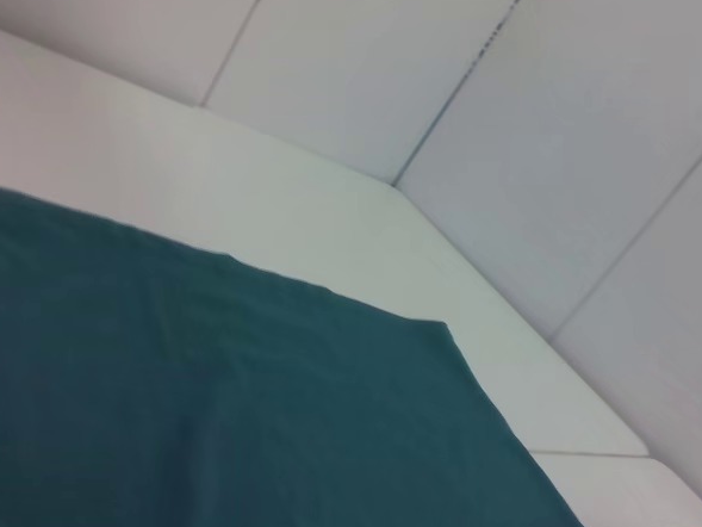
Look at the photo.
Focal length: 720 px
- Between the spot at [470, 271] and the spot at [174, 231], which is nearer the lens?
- The spot at [174, 231]
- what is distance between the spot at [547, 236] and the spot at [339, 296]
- 0.438 m
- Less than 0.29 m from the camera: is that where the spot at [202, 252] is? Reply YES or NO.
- NO
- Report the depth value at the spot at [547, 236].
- 1.027 m
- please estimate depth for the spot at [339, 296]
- 0.703 m
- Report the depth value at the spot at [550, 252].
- 1.020 m
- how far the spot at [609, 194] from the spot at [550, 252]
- 0.109 m
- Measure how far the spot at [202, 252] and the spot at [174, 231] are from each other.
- 0.037 m
